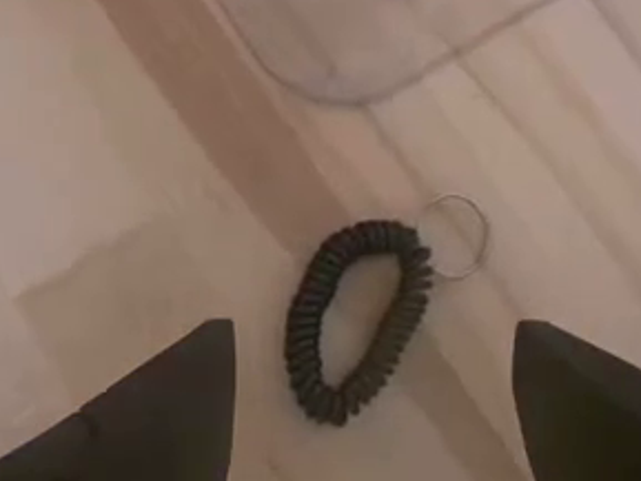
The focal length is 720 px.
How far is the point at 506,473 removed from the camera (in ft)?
0.67

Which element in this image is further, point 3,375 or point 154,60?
point 154,60

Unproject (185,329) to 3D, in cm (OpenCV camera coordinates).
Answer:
(-3.8, 2.5, 20.0)

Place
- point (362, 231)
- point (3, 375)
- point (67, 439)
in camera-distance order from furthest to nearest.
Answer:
1. point (362, 231)
2. point (3, 375)
3. point (67, 439)

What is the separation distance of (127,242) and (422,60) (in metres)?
0.11

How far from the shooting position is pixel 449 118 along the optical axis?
227mm

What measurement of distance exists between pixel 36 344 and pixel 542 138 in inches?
6.47

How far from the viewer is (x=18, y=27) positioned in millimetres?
212

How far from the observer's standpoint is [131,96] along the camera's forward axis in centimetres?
21.2

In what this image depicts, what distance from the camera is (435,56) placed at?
231 millimetres

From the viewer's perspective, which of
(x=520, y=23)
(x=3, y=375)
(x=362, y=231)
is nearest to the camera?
(x=3, y=375)

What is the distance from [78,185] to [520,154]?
0.14 m

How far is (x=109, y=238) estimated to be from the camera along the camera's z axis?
202 millimetres

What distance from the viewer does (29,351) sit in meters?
0.19

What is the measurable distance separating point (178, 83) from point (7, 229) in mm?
65

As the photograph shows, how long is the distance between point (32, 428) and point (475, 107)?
16.1cm

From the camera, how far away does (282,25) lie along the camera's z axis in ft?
0.74

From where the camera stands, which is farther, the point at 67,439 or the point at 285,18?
the point at 285,18

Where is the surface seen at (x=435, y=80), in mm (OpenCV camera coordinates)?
(37, -51, 229)

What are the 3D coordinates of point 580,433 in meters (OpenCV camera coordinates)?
(0.031, 0.023, 0.086)

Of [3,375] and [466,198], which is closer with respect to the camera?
[3,375]

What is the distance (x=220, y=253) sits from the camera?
0.21 metres

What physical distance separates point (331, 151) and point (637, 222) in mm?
101
